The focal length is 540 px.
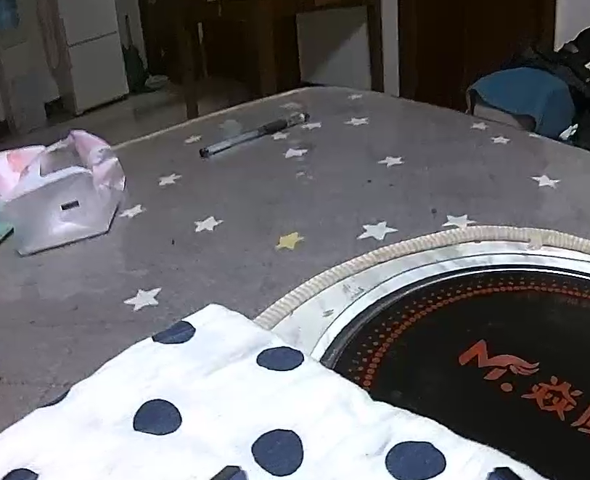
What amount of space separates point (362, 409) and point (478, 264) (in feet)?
0.485

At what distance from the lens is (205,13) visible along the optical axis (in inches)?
95.73

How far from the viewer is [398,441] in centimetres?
17.2

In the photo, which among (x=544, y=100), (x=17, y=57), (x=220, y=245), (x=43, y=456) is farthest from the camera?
(x=17, y=57)

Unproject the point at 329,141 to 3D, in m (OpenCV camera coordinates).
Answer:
(0.032, -0.096, 0.521)

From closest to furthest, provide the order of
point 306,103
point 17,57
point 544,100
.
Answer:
point 306,103
point 544,100
point 17,57

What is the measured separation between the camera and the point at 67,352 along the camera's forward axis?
0.915 ft

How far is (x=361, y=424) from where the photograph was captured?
18.1cm

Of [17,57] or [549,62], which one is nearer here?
[549,62]

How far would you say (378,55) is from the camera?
2.575 metres

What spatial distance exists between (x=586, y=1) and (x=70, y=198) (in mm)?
2004

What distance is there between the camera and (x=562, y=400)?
0.206 meters

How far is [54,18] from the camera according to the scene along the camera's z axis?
12.166ft

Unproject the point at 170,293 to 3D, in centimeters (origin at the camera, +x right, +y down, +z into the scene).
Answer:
(-7.4, 2.9, 31.4)

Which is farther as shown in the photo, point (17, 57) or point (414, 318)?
point (17, 57)

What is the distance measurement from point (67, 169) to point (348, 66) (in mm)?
2544

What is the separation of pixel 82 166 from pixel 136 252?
0.328 ft

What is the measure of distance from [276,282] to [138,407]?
5.00 inches

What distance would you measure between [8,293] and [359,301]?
253 millimetres

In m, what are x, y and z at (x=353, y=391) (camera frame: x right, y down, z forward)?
(0.022, 0.056, 0.197)

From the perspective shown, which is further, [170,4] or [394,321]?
[170,4]

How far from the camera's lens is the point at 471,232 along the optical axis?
0.333m

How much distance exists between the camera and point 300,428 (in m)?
0.181
